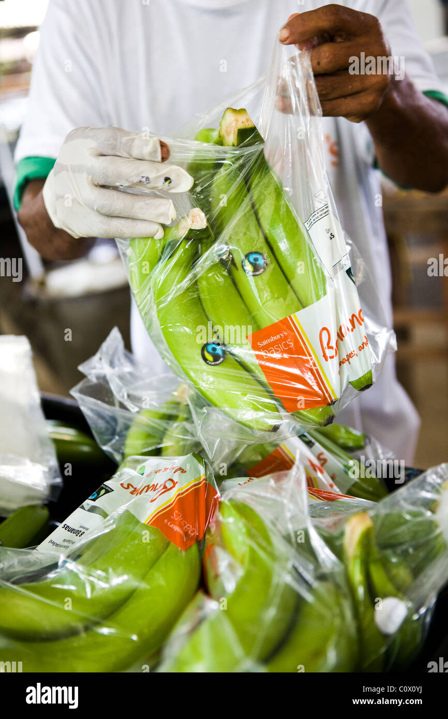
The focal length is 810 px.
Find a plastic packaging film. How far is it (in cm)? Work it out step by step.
Location: (259, 267)
Edge pixels: (267, 434), (276, 46)
Size in pixels = sqrt((276 - 267)^2 + (434 - 46)^2) = 388 px
Physical size: about 29.6 cm
Depth = focal length * physical size / size in pixels = 810 * 29.6 / 388 = 61.8 cm
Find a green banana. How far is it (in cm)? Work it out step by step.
Location: (254, 251)
Edge pixels: (224, 113), (311, 423)
Size in pixels = sqrt((311 - 224)^2 + (423 - 113)^2) = 322 px
Physical size: about 24.3 cm
Depth = focal length * physical size / size in pixels = 810 * 24.3 / 322 = 61.1 cm
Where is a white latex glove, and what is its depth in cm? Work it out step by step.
Location: (113, 169)
Edge pixels: (45, 182), (191, 186)
Size in pixels = sqrt((191 - 45)^2 + (186 - 182)^2) = 146 px
Physical size: about 11.8 cm
Depth = focal length * physical size / size in pixels = 810 * 11.8 / 146 = 65.5 cm
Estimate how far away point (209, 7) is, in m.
0.944
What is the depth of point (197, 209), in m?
0.618
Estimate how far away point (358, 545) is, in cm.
49.4
